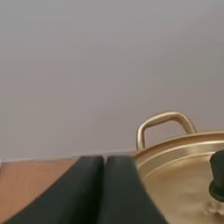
Seen from the camera, pixel (222,196) lies at a depth of 292 mm.
Between pixel (78,94) and pixel (188,157), the distance is 172 mm.
Comparing pixel (178,17) and pixel (188,157), the more distant object is pixel (178,17).
